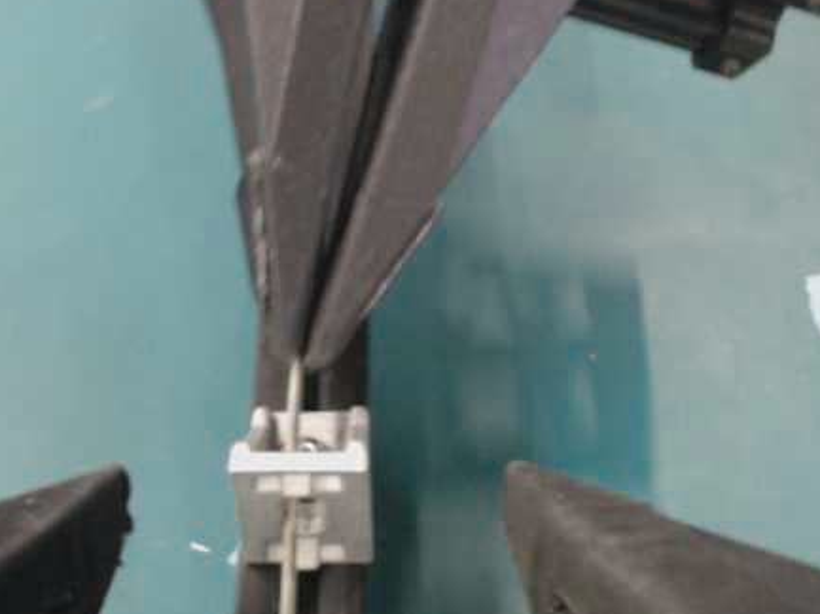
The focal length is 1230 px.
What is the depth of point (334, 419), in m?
0.199
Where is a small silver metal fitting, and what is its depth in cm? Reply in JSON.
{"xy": [322, 476], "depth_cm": 16.8}
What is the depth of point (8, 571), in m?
0.098
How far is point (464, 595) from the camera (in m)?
0.225
